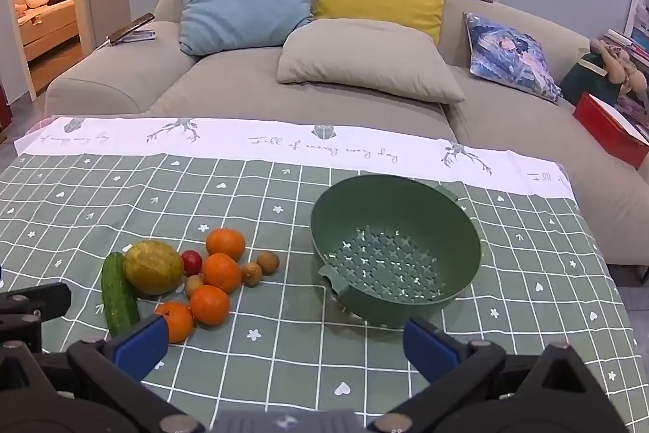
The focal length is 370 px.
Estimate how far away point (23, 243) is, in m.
0.449
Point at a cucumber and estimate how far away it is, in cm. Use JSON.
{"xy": [121, 312], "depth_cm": 34.5}
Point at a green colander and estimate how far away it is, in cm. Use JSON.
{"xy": [396, 245], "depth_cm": 47.1}
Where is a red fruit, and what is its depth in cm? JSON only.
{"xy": [191, 259], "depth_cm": 41.9}
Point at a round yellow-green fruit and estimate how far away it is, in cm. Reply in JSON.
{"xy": [153, 268], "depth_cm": 36.9}
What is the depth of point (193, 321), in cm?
37.9
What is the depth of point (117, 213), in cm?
49.2
